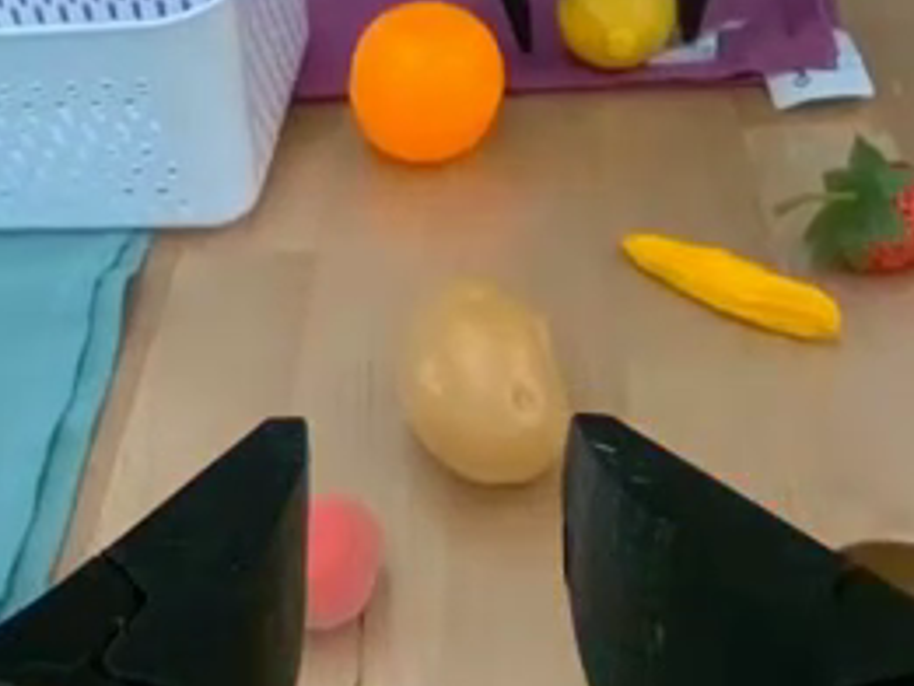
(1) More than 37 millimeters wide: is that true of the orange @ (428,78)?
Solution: yes
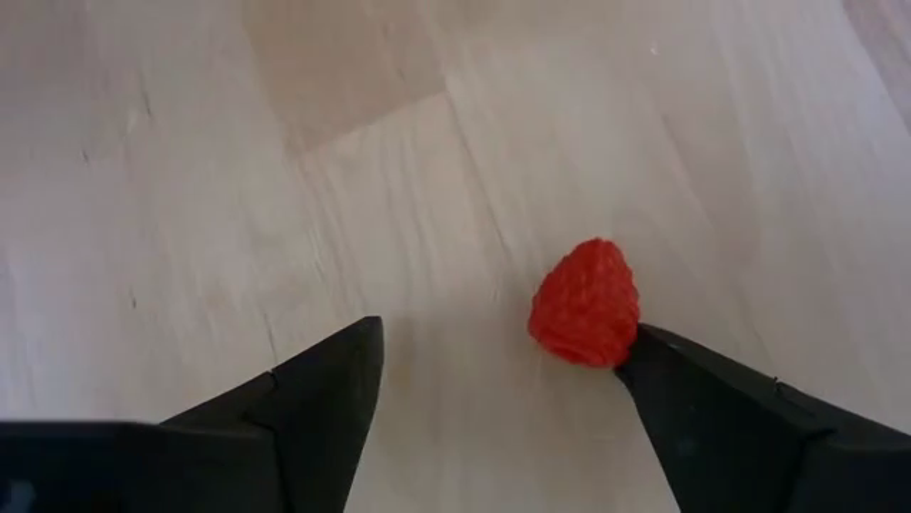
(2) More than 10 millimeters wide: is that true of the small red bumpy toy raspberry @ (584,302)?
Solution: yes
